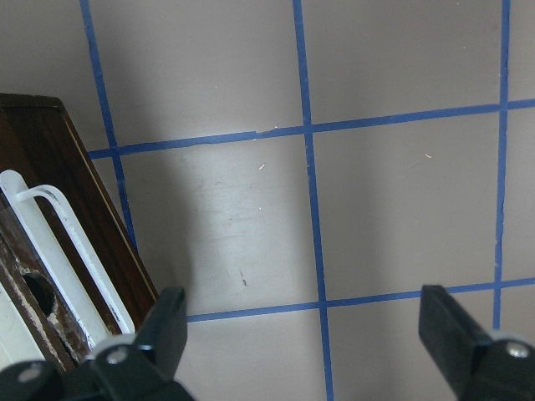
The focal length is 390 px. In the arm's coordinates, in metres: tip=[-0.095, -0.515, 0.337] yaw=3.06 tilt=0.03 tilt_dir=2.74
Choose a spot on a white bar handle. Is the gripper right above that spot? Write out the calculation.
White bar handle: pixel (19, 196)
Spot straight below the gripper: (281, 173)
Gap right in the picture ≈ -0.219 m
Gap up in the picture ≈ 0.010 m, after correcting for the viewing angle (in raw pixels, the point is below the landing spot)
Picture right, in the arm's axes = (cos(yaw), sin(yaw)) = (cos(3.06), sin(3.06)) = (-0.997, 0.082)
Picture up, in the arm's axes = (-sin(yaw), cos(yaw)) = (-0.082, -0.997)
Move = gap right × picture right + gap up × picture up = -0.219 × (-0.997, 0.082) + 0.010 × (-0.082, -0.997) = (0.218, -0.028) m
New position = tip + move = (-0.095, -0.515) + (0.218, -0.028) = (0.123, -0.543) m
Length of the move = √(0.218² + (-0.028)²) = 0.220 m
Lined up (within 0.02 m)? 0.220 ≥ 0.02, so no
